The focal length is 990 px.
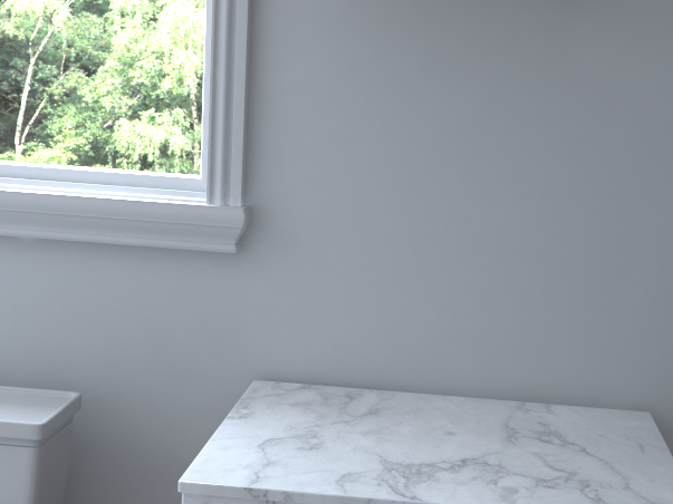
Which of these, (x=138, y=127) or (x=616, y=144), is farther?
(x=138, y=127)

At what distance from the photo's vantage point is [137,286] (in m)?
2.12

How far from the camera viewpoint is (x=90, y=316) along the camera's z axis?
215 cm

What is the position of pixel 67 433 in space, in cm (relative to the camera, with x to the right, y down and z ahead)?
(-54, 37, 206)

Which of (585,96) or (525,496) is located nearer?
(525,496)

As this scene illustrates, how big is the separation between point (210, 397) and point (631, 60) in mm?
1114

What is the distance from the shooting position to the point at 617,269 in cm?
197

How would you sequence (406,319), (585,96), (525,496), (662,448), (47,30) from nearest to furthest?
(525,496), (662,448), (585,96), (406,319), (47,30)

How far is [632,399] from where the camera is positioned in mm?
2013

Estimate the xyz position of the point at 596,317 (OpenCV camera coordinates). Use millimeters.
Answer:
(533, 134, 1994)

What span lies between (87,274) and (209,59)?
52cm

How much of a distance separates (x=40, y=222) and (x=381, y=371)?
0.76 m

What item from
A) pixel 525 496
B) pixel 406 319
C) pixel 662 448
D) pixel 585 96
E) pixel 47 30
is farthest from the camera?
pixel 47 30

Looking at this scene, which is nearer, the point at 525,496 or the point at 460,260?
the point at 525,496

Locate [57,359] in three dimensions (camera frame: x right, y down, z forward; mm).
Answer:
(-592, 230, 2173)

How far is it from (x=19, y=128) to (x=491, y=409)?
42.1 ft

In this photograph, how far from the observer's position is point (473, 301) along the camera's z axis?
202cm

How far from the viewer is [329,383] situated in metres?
2.10

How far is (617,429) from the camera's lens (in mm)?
1886

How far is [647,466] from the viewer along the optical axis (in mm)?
1706

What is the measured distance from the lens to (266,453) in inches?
67.2

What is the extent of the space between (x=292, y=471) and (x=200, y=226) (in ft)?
1.99

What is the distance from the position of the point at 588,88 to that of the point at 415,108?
13.6 inches
